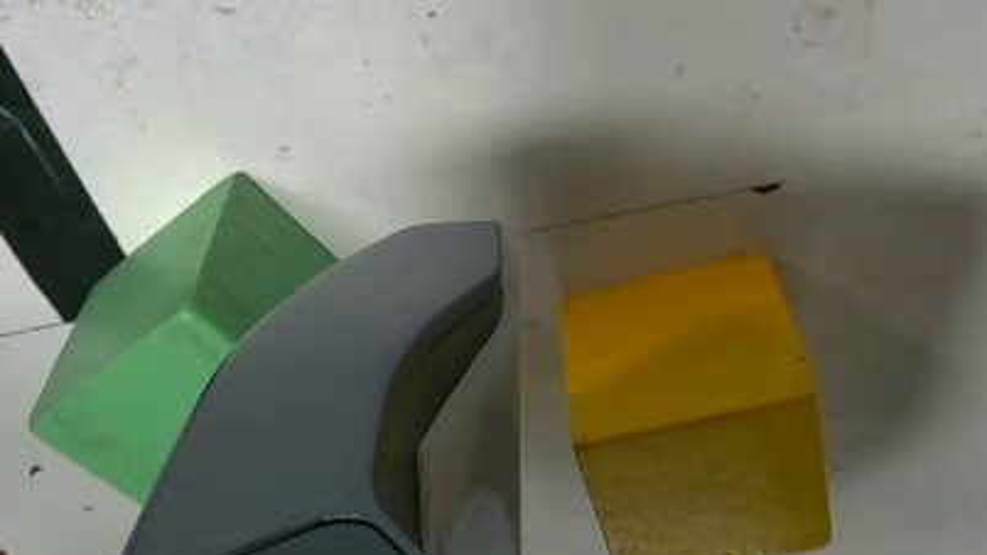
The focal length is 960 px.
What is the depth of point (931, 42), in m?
0.156
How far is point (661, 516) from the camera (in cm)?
16.3
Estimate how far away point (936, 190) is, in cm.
17.4
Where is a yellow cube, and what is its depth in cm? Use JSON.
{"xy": [688, 403], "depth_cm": 15.1}
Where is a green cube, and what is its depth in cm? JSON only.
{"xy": [160, 342], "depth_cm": 14.0}
